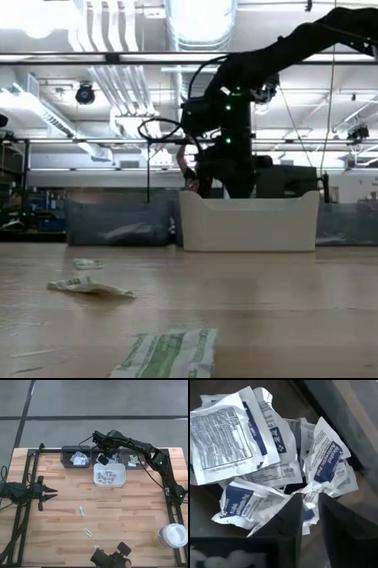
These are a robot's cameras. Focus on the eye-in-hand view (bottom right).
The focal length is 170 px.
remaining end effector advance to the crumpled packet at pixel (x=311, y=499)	3.3 cm
